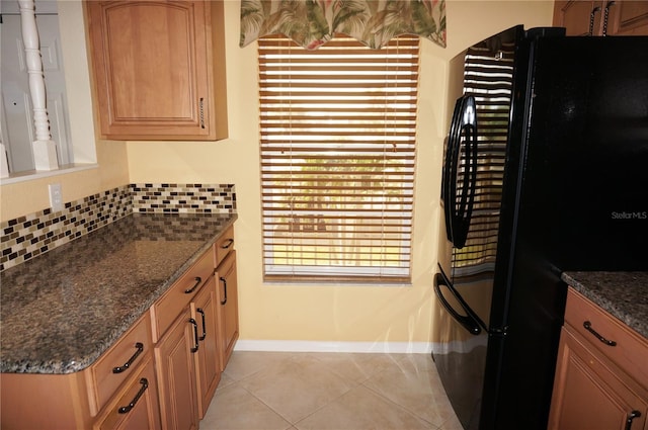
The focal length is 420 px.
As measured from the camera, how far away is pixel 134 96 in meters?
2.07

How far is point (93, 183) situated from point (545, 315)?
2.16 m

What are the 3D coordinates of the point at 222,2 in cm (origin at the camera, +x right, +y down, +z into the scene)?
(-55, -115, 225)

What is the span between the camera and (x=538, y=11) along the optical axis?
225 centimetres

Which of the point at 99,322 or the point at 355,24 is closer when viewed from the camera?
the point at 99,322

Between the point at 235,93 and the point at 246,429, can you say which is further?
the point at 235,93

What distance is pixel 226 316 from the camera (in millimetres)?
2320

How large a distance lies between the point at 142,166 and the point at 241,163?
596 mm

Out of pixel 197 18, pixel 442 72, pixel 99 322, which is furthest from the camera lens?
pixel 442 72

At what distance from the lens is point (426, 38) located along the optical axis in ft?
7.47

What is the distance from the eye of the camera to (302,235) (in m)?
2.57

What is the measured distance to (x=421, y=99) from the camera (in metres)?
2.37

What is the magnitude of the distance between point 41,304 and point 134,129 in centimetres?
111

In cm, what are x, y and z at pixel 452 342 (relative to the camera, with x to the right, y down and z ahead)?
(64, 64, 209)

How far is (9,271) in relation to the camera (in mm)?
1505

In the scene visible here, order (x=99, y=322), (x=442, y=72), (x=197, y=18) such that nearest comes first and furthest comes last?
(x=99, y=322) → (x=197, y=18) → (x=442, y=72)

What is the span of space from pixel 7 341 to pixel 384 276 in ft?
6.46

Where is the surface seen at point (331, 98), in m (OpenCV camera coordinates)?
(0.04, -0.66, 2.37)

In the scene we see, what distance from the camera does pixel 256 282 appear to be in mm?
2637

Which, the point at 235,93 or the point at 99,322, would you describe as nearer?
the point at 99,322

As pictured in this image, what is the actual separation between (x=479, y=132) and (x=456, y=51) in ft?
2.75

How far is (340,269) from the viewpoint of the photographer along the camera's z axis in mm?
2645

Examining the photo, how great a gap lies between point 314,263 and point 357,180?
1.96ft
